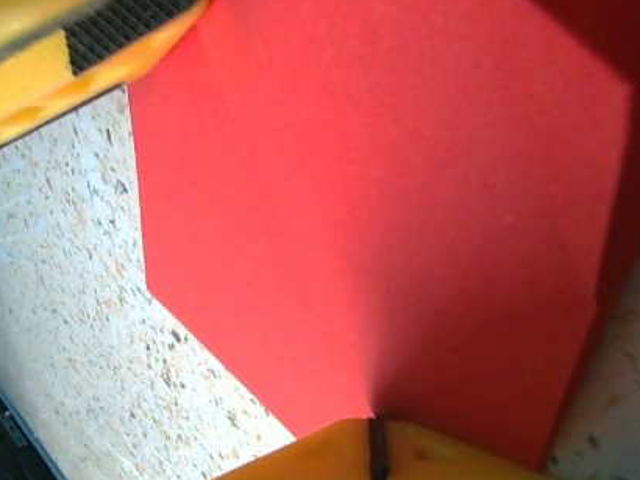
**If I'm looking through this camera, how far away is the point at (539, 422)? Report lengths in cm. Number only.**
6.8

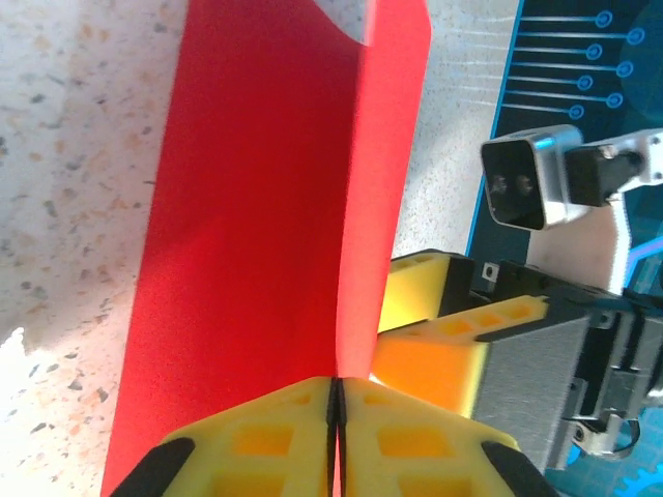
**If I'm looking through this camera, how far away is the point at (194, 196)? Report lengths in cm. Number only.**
10.7

